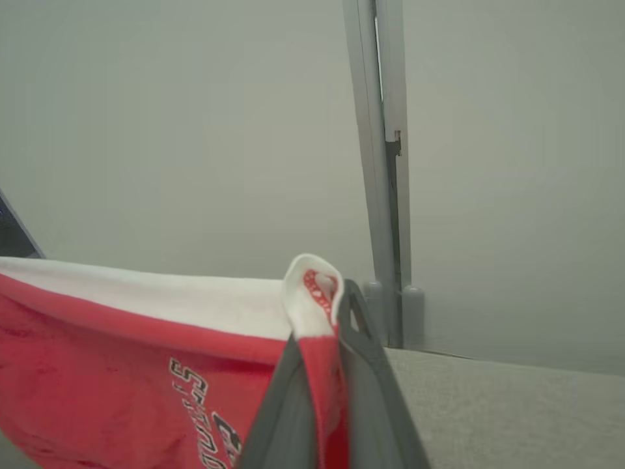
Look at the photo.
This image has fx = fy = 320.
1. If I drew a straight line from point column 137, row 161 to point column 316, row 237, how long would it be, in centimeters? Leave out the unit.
40.4
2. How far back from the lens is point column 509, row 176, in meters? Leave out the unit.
0.429
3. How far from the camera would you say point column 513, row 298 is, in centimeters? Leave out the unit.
50.5
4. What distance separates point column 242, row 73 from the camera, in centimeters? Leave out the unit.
51.6
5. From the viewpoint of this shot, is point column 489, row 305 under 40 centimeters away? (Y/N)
N.
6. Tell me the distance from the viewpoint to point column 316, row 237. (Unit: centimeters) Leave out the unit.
60.8
